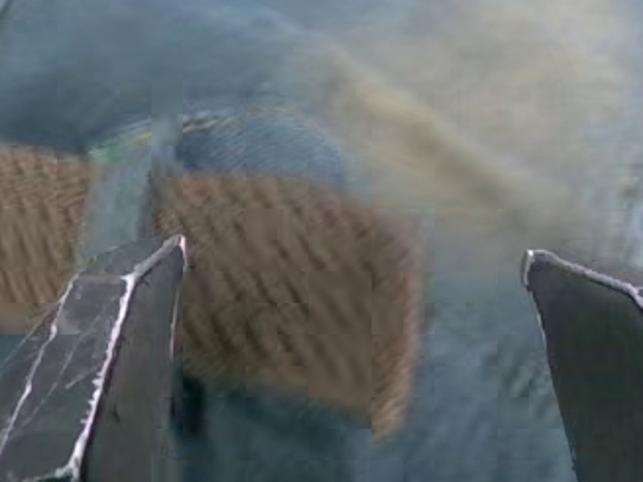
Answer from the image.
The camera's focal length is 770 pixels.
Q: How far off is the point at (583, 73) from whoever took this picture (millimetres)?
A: Approximately 243 millimetres
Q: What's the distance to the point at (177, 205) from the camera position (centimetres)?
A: Approximately 12.7 centimetres
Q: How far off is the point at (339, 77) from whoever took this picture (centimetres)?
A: Approximately 21.7 centimetres
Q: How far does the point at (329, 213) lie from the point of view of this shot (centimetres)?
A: Approximately 12.6 centimetres
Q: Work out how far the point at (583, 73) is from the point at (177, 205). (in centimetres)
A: Approximately 16.4 centimetres
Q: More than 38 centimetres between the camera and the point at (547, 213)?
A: No
